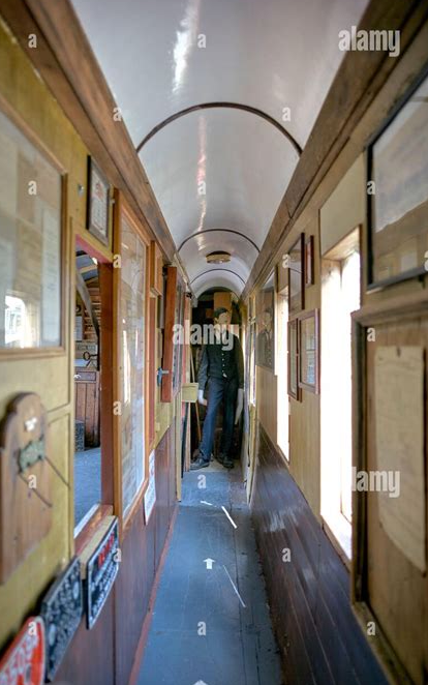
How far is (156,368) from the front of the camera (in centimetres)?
288

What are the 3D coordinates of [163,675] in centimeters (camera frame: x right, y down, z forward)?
(-29, 194, 217)

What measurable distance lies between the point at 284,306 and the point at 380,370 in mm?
2133

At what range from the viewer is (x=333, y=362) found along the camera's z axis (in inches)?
65.1

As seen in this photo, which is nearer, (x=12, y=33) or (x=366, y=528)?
(x=12, y=33)

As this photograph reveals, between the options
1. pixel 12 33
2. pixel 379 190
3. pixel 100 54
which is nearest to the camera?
pixel 12 33

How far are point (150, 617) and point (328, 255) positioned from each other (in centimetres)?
262

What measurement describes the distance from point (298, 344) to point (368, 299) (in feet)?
3.13

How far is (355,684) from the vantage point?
44.3 inches

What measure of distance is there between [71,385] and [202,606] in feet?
8.00

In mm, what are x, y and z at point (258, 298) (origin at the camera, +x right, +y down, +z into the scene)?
(500, -487, 4410)

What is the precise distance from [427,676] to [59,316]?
1216 mm

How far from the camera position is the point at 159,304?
3.31 m

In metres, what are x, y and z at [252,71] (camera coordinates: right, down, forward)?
(0.16, -1.15, 1.73)

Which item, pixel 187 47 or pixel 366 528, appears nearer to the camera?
pixel 366 528

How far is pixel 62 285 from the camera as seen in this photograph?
115cm

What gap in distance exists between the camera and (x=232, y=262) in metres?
5.81

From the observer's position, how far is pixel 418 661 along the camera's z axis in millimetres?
808

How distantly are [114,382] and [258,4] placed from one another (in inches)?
57.0

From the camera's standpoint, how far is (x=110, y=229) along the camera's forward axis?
1640 millimetres

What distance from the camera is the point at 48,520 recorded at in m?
0.98

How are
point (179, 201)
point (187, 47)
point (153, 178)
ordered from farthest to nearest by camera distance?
point (179, 201)
point (153, 178)
point (187, 47)

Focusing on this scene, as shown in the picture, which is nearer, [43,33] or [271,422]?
[43,33]
